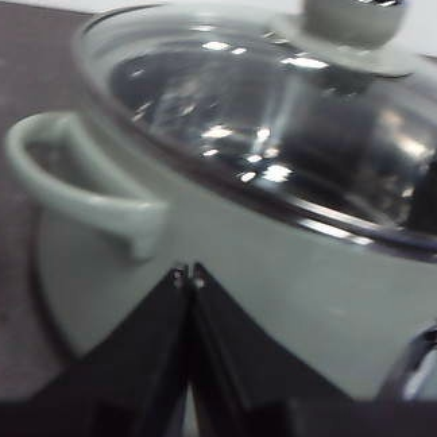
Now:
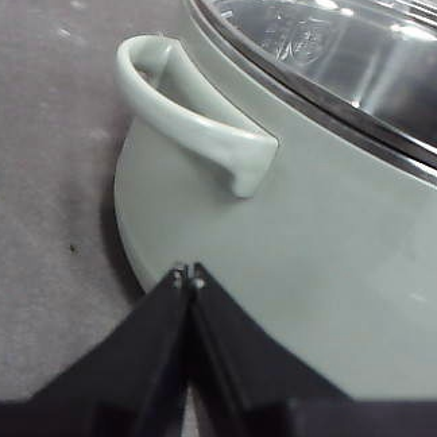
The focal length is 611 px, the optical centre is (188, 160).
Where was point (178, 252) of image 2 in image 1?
[99, 313]
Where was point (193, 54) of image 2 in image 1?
[88, 126]
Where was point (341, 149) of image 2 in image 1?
[226, 206]
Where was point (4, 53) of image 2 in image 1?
out of view
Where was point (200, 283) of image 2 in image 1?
on the gripper
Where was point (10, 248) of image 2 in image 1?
out of view
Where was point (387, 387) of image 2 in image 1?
hidden
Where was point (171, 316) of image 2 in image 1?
on the gripper
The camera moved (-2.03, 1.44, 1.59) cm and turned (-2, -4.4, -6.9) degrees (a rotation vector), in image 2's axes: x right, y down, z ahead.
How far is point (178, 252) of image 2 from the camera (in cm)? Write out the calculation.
Match in image 1: (99, 313)
Lens distortion: small
Corrected for the turn = (99, 313) rotated by (2, 4.4, 6.9) degrees = (131, 281)
Parallax in x = 131 − 178 = -47 px
Pixels from centre = 131 − 188 = -57 px
Depth = (focal length × move right − pixels from centre × move ahead) ÷ parallax = (611 × (-2.03) − (-57) × 1.59) ÷ (-47) = (-1240.33 − (-90.63)) ÷ (-47) = -1149.7 ÷ (-47) = 24.5 cm
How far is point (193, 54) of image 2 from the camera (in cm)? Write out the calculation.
Match in image 1: (88, 126)
Lens distortion: small
Corrected for the turn = (88, 126) rotated by (2, 4.4, 6.9) degrees = (141, 96)
Parallax in x = 141 − 193 = -52 px
Pixels from centre = 141 − 188 = -47 px
Depth = (focal length × move right − pixels from centre × move ahead) ÷ parallax = (611 × (-2.03) − (-47) × 1.59) ÷ (-52) = (-1240.33 − (-74.73)) ÷ (-52) = -1165.6 ÷ (-52) = 22.4 cm
